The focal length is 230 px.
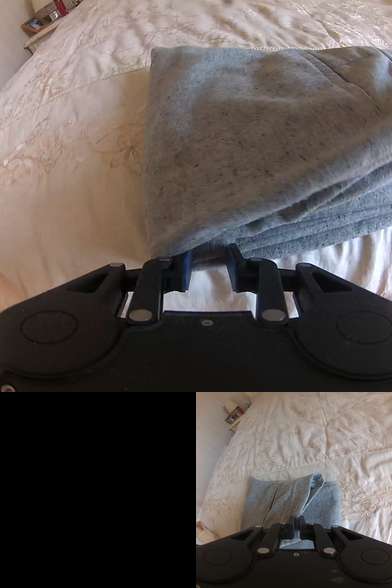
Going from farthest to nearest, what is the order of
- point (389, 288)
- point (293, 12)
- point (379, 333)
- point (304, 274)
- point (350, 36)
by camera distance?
point (293, 12) → point (350, 36) → point (389, 288) → point (304, 274) → point (379, 333)

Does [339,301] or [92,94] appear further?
[92,94]

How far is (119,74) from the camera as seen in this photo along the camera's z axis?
30.7cm

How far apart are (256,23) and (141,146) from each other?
12.89 inches

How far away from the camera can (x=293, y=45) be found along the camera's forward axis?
0.911ft

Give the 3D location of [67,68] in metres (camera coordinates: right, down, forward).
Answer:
(-0.277, -0.270, 0.366)

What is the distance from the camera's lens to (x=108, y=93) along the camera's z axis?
0.292m

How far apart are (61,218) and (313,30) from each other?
1.630 ft

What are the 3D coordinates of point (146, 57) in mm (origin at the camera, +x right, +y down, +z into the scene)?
(-84, -226, 314)

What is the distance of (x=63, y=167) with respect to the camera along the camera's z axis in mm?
237

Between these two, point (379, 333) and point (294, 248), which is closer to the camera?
point (379, 333)

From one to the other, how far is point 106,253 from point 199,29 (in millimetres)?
391

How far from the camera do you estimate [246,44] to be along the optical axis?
11.44 inches

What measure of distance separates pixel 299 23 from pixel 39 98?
1.761 feet

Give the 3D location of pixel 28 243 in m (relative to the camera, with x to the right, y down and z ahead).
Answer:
(-0.188, 0.052, 0.196)

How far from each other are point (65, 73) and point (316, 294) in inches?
20.41

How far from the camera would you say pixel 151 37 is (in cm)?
34.5

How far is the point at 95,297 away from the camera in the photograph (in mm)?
64

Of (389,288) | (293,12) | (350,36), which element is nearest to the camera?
(389,288)

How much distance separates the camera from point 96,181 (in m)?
0.220

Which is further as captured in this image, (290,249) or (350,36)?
(350,36)

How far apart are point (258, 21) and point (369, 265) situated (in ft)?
1.410

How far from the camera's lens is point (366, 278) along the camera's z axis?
144 millimetres
